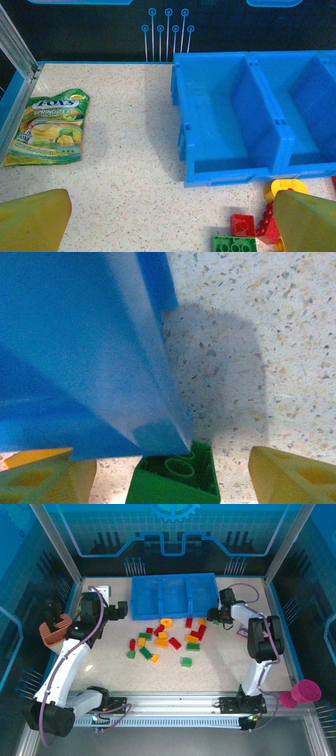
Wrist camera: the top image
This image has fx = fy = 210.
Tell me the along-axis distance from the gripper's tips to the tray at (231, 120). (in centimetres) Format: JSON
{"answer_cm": 33.9}

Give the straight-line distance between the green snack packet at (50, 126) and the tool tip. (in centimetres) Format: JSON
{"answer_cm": 37.9}

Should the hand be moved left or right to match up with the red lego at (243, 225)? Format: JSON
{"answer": "right"}

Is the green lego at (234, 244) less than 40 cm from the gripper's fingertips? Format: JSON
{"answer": true}

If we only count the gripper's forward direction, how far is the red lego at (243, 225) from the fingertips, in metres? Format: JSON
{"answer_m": 0.149}

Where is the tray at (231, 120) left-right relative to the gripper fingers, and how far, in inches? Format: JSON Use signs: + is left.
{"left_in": -5.2}

